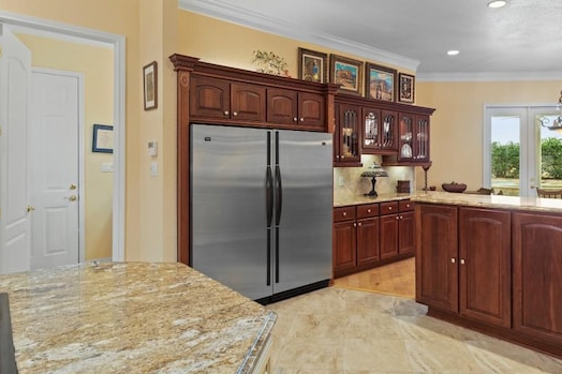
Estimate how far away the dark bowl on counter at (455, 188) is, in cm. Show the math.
Edges: (441, 186), (466, 188)
Physical size ≈ 40.9 cm
Size in the image = √((466 - 441)² + (188 - 186)²) = 25 px
Focal length ≈ 380 px
Distance from the camera = focal length × physical size / size in the image = 380 × 40.9 / 25 = 621.7 cm
